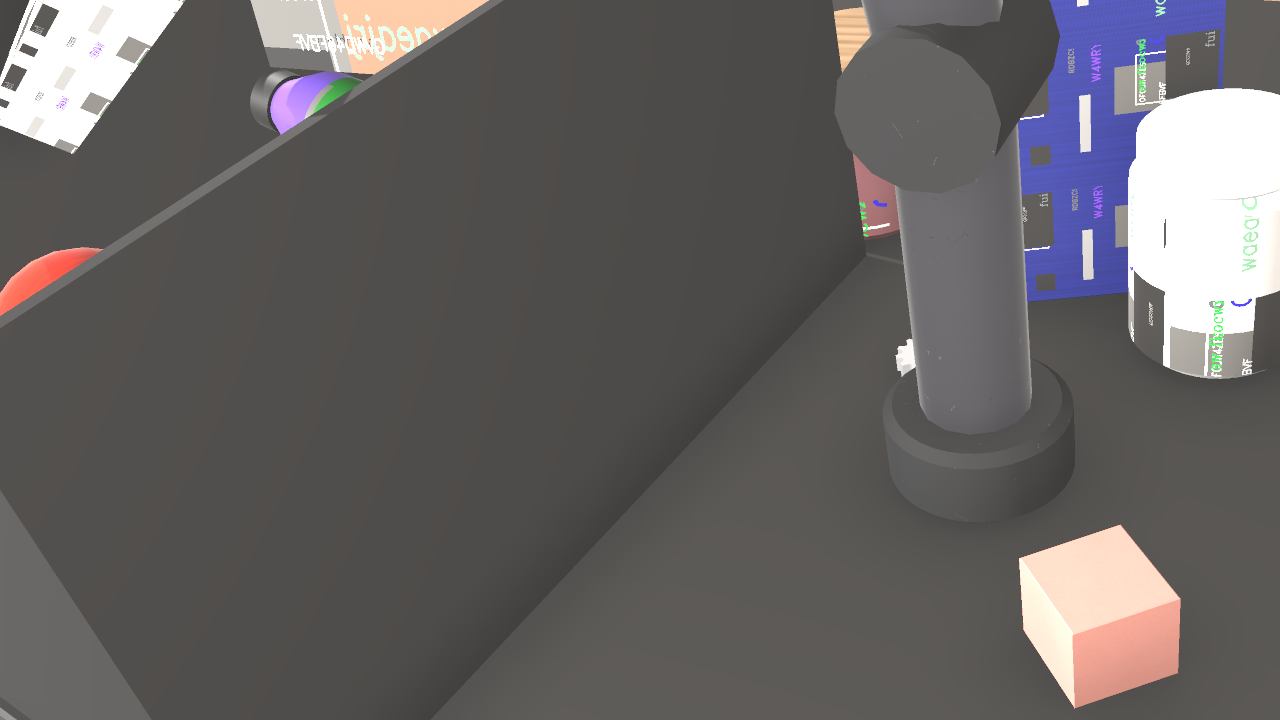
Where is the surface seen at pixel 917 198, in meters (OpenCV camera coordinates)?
(0.093, -0.054, 0.451)

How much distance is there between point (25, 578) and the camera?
15.25 inches

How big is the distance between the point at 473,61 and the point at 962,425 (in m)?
0.221

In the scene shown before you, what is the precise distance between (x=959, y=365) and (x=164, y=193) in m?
0.422

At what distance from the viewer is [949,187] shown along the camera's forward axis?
430 mm

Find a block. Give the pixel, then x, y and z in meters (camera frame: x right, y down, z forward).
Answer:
[1100, 615], at (0.144, 0.080, 0.423)

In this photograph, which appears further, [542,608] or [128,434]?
[542,608]

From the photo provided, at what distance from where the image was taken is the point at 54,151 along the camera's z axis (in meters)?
0.641

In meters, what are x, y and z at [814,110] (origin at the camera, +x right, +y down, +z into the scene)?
(0.078, -0.112, 0.606)

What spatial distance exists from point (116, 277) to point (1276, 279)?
41.2 centimetres

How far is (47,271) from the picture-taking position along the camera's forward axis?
1.642ft

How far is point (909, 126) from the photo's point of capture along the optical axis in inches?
16.69

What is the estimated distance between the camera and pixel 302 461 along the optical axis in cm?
41.9

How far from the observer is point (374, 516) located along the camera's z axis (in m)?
0.449

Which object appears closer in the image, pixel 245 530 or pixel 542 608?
pixel 245 530

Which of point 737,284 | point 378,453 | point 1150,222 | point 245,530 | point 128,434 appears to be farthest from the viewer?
point 737,284

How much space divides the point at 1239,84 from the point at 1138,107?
0.723 feet

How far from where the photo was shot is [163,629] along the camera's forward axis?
1.287ft
